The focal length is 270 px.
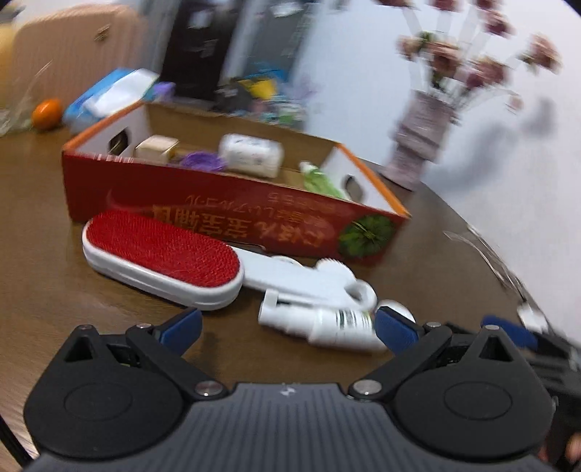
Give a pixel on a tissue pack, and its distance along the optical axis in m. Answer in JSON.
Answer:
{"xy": [109, 94], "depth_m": 0.304}

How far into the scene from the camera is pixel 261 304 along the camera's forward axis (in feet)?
0.598

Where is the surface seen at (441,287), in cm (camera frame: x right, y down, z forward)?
(19.8, 5.8, 30.9)

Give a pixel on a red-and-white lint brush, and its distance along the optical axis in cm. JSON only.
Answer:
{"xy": [163, 260], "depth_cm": 16.5}

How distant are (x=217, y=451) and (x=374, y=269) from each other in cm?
27.4

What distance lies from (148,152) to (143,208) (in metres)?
0.132

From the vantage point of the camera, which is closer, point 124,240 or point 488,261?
point 124,240

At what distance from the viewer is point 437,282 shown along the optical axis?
1.030ft

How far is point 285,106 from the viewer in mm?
1881

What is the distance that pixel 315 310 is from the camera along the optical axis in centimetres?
18.0

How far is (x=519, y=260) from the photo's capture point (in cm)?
46.4

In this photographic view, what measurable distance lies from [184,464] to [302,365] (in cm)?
14.5

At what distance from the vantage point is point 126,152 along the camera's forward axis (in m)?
0.273

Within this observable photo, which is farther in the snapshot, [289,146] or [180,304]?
[289,146]

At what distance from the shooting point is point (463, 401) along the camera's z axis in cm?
4.6

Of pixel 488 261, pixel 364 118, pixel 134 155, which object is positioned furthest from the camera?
pixel 364 118

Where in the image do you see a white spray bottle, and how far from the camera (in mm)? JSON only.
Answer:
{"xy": [327, 323], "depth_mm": 173}

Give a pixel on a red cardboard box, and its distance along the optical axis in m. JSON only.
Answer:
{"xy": [225, 214], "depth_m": 0.215}

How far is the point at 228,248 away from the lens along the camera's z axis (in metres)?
0.193

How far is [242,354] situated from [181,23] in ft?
16.444

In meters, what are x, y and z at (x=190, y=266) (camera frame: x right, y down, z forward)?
(-0.064, 0.016, 0.169)
